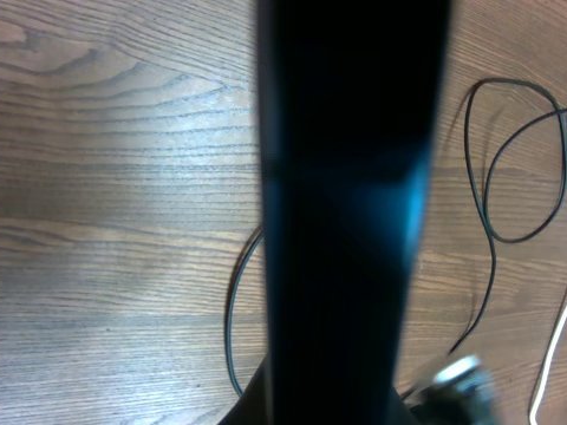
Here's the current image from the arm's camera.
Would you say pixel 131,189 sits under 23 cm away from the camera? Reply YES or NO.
NO
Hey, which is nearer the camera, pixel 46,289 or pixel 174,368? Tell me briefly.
Pixel 46,289 is closer.
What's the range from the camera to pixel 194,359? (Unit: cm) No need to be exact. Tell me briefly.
34 cm from the camera.
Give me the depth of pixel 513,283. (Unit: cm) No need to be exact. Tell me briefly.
I'd estimate 52 cm.
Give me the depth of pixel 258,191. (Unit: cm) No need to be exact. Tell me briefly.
Its depth is about 34 cm.
